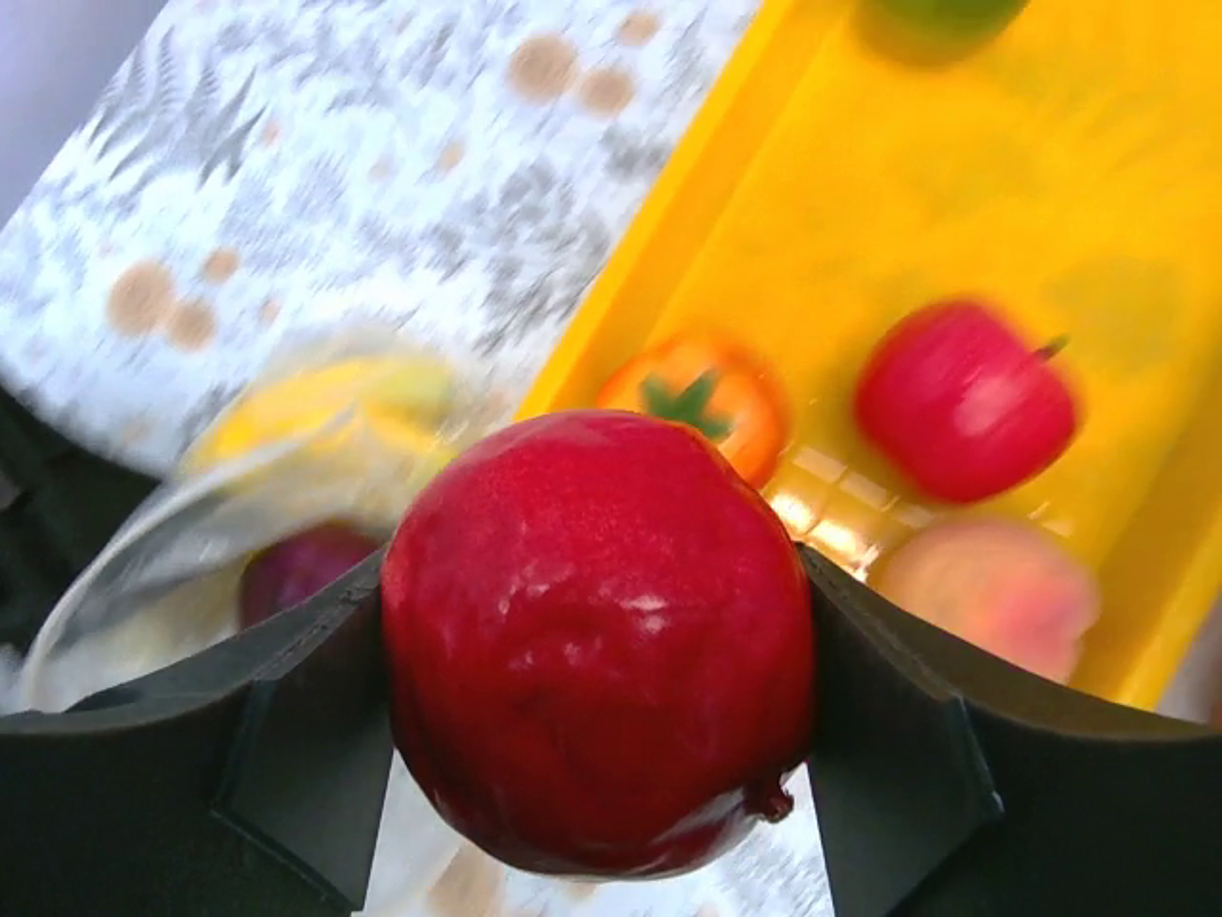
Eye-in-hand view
Input: For my depth test, please say which of the peach @ x=995, y=581 and the tomato @ x=701, y=383 is the farther object.
Output: The tomato
Input: Can you measure the red fruit @ x=600, y=631 to the purple fruit @ x=308, y=562? [inches] A rough figure will do. Write numbers in words.
Output: Eleven inches
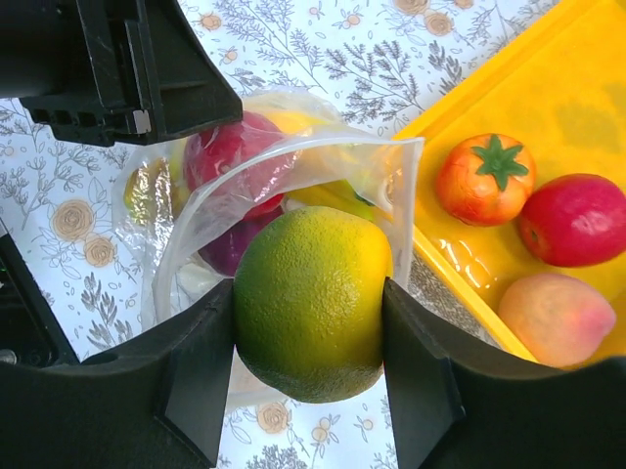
Input: Can you measure the peach @ x=559, y=317 to the tomato @ x=485, y=180? [inches] A rough figure will do. Write numbers in words.
Output: Four inches
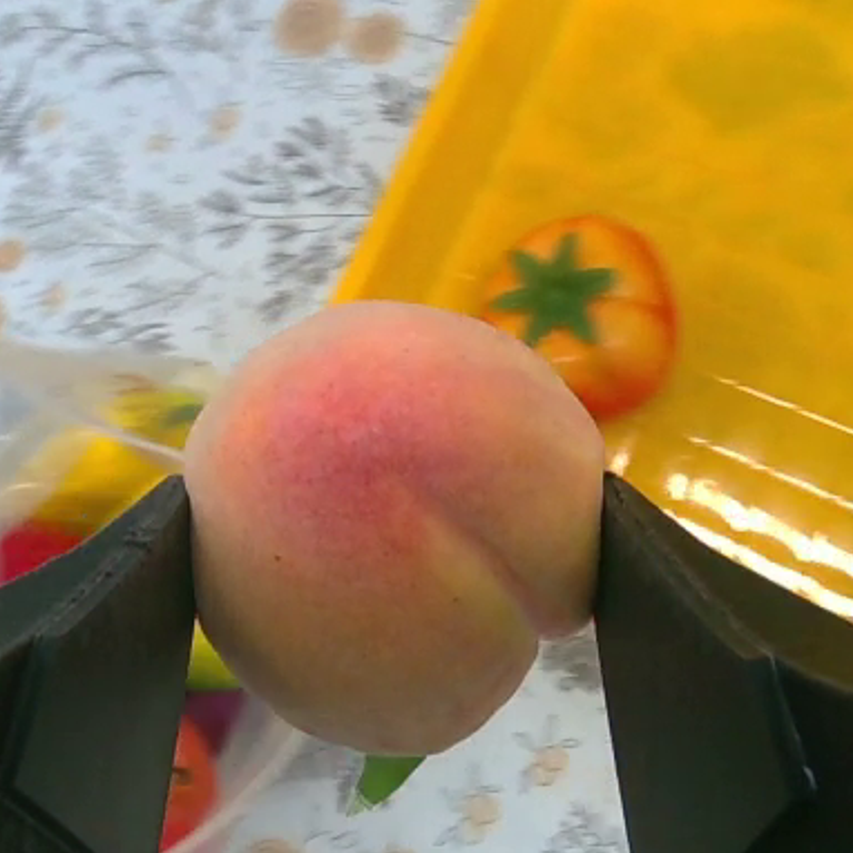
Input: Can you measure the tomato @ x=579, y=291 to the tray @ x=818, y=61? [inches] A rough figure will do. Write numbers in words.
Output: Six inches
